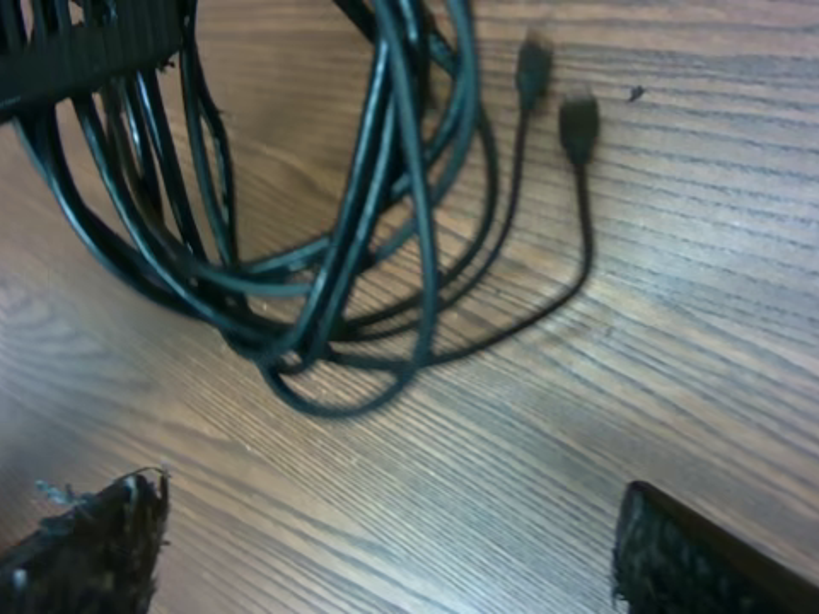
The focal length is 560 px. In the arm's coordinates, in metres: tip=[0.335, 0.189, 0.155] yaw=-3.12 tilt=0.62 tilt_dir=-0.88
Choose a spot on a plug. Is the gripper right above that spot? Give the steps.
Plug: at (579, 116)
Going straight down, the gripper lands at: (549, 399)
Offset right in the picture ≈ 0.014 m
Offset up in the picture ≈ 0.126 m
Picture right, in the arm's axes = (cos(yaw), sin(yaw)) = (cos(-3.12), sin(-3.12)) = (-1.000, -0.022)
Picture up, in the arm's axes = (-sin(yaw), cos(yaw)) = (0.022, -1.000)
Move = offset right · picture right + offset up · picture up = 0.014 · (-1.000, -0.022) + 0.126 · (0.022, -1.000) = (-0.011, -0.126) m
Target = tip + move = (0.335, 0.189) + (-0.011, -0.126) = (0.324, 0.063) m
Distance to move = √((-0.011)² + (-0.126)²) = 0.126 m
Lined up (within 0.02 m)? 0.126 ≥ 0.02, so no
